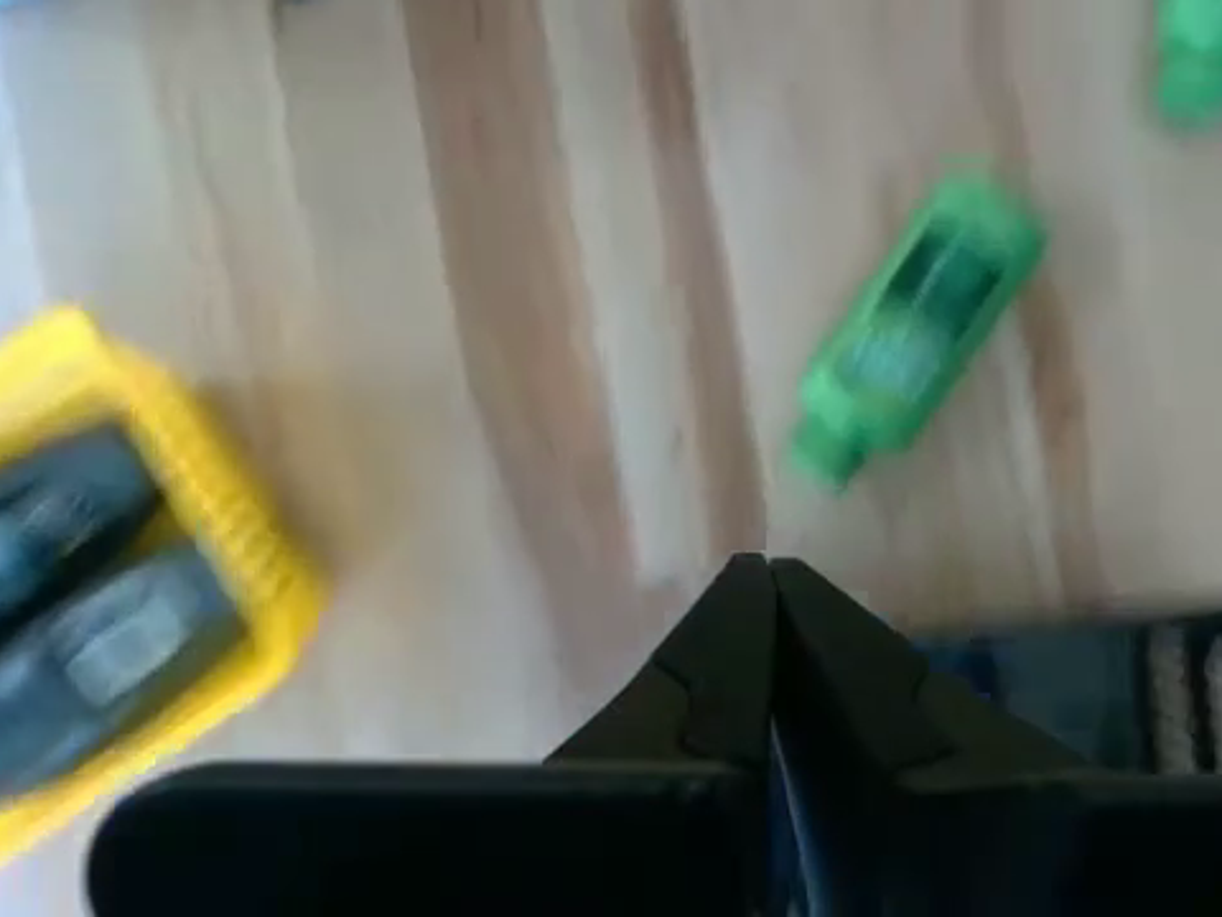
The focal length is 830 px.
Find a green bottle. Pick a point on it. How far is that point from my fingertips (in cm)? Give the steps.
Where the fingertips would meet: pixel (766, 610), depth ≈ 11.0 cm
Green bottle: pixel (892, 360), depth ≈ 23.5 cm
Forward = object depth - fingertip depth = 23.5 - 11.0 = 12.5 cm
Right of the fingertips ≈ 4.7 cm
Down from the fingertips ≈ -4.9 cm
Total distance = √(forward² + right² + down²) = √(12.5² + 4.7² + (-4.9)²) = 14.2 cm
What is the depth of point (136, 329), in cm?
26.7
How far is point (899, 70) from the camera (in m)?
0.25
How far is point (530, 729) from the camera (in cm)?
26.8
